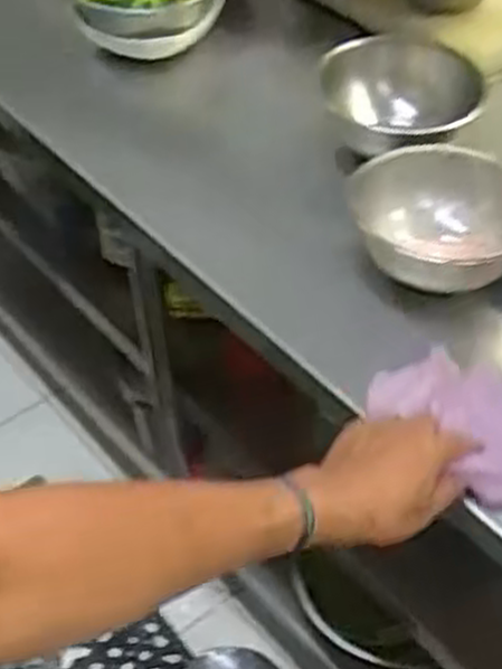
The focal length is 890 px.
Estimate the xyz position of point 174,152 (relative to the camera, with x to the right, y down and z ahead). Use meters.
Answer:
(-0.086, -0.205, 1.064)

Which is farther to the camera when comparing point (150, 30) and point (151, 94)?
point (151, 94)

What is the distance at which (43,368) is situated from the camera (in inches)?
69.15

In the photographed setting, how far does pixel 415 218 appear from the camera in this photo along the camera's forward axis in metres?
0.83

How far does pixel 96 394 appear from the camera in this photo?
5.365 feet

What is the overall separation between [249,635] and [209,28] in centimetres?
91.4

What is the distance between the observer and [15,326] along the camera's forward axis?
5.972ft

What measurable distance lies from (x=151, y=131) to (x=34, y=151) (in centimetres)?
18.0

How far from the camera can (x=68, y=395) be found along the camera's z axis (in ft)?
5.63

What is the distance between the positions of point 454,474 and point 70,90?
0.73 meters

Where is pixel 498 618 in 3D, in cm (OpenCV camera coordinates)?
(30.6, 35.0, 106.0)

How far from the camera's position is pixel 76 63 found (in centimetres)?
110.9

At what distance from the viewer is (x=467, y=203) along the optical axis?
33.17 inches

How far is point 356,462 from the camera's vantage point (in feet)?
1.92

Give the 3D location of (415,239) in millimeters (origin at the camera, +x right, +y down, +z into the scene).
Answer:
(150, -84, 820)

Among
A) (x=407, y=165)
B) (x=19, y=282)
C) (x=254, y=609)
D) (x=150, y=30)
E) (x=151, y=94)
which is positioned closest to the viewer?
(x=407, y=165)

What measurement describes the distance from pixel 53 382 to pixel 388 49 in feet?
3.38

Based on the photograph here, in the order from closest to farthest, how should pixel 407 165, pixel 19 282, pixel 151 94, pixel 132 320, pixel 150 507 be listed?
1. pixel 150 507
2. pixel 407 165
3. pixel 151 94
4. pixel 132 320
5. pixel 19 282

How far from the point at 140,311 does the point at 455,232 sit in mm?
555

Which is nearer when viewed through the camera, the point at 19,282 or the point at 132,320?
the point at 132,320

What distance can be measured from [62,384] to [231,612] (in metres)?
0.57

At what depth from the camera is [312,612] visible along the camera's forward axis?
1.21 meters
